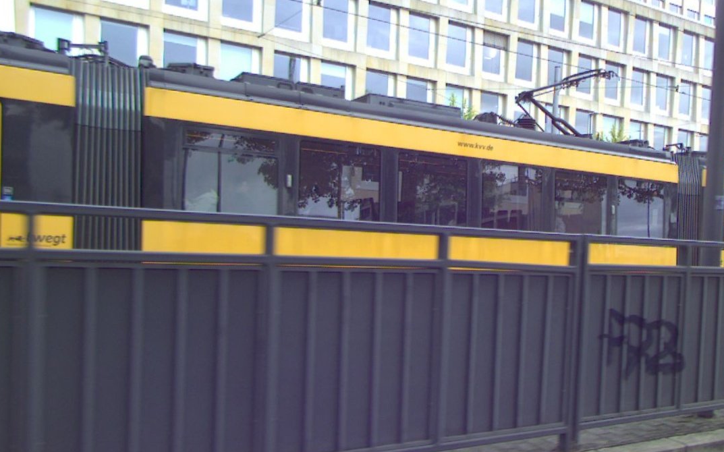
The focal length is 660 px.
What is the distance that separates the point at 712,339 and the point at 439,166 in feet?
36.7

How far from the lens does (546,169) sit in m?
12.9

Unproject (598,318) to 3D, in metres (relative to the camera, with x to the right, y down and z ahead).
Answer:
(1.09, 0.41, 2.96)

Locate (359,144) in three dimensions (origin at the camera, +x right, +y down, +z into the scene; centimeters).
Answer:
(-2, -129, 1112)

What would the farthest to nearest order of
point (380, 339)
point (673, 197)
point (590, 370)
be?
point (673, 197)
point (590, 370)
point (380, 339)

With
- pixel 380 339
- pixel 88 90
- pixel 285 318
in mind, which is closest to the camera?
pixel 285 318

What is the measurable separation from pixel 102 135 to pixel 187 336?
8.16 metres

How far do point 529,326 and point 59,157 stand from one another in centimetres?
812

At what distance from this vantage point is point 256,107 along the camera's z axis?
1042cm

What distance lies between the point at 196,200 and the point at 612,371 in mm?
7912

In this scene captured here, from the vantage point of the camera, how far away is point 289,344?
2.30 metres

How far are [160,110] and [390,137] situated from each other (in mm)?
3653

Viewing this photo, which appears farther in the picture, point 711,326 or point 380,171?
point 380,171

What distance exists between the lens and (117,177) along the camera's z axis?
32.0ft

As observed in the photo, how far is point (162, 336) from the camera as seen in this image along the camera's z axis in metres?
2.13

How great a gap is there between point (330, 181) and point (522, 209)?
4060 mm

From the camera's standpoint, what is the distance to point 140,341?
2122mm

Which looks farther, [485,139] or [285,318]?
[485,139]

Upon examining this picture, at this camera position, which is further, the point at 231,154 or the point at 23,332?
the point at 231,154

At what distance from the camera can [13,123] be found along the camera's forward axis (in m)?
9.03

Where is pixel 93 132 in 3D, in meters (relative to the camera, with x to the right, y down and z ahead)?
(-3.64, -1.21, 9.62)

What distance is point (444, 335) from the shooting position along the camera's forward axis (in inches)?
103

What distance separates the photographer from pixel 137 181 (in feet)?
31.7
